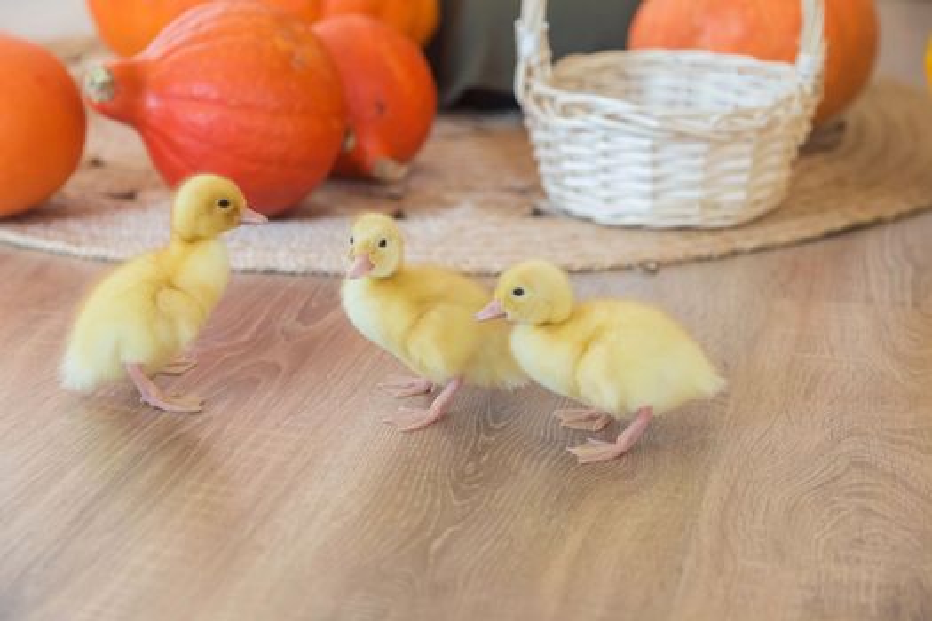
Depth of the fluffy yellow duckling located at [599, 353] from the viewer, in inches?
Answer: 37.9 inches
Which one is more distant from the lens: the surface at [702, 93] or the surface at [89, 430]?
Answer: the surface at [702, 93]
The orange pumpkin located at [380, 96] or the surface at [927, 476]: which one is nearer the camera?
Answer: the surface at [927, 476]
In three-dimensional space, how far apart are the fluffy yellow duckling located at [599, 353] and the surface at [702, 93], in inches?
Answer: 19.7 inches
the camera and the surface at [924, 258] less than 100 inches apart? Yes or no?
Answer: yes
